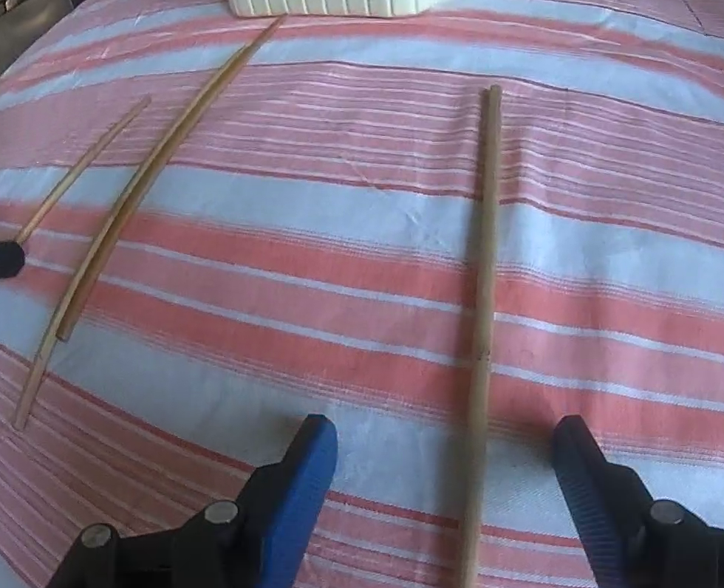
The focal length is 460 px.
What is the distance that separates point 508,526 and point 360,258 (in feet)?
0.317

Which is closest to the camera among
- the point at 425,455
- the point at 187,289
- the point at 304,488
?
the point at 304,488

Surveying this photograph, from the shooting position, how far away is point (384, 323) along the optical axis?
140 mm

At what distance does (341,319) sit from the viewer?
143 millimetres

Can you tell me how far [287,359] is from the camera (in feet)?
0.457

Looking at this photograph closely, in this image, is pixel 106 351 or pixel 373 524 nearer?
pixel 373 524

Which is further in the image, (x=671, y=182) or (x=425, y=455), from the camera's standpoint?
(x=671, y=182)

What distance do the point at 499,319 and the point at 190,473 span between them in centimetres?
10.7

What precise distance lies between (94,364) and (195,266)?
5.6 cm

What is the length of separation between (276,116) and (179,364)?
12.3 centimetres

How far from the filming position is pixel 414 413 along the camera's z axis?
0.125 m

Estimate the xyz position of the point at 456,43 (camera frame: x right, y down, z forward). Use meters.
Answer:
(0.045, -0.135, 0.214)

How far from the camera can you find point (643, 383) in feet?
0.377

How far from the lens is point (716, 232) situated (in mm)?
134

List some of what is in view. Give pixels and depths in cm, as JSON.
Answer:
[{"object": "counter", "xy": [598, 250], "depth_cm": 14.0}]

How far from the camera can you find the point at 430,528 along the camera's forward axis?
0.108 metres

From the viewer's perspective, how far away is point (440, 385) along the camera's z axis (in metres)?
0.127

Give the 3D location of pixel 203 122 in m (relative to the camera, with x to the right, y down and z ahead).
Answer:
(-0.084, -0.086, 0.211)
